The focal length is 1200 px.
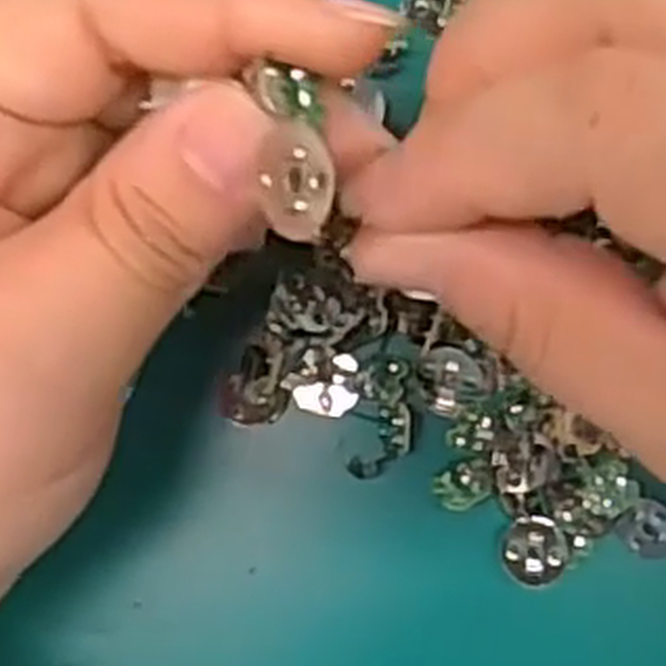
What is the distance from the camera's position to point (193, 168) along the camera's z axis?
0.176m

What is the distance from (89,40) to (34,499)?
64mm

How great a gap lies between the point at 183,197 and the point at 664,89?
0.071 m

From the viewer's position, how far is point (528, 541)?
261 millimetres

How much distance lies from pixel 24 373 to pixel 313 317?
101 mm

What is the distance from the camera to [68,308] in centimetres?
17.1

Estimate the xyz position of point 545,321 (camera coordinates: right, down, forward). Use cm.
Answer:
(3.0, -0.2, 17.0)

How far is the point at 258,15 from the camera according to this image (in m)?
0.171

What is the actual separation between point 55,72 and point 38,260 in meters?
0.026

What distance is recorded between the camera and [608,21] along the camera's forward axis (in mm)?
147

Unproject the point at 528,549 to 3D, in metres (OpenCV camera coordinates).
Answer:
(0.043, 0.048, 0.261)

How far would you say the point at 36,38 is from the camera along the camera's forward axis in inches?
6.73

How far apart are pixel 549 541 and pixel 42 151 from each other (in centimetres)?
13.8

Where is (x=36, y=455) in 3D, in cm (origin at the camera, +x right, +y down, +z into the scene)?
(-4.0, 1.7, 17.2)

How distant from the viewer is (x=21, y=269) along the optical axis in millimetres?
173

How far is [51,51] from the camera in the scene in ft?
0.562

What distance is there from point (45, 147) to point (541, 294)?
7.4 centimetres

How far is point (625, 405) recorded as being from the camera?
0.169 meters
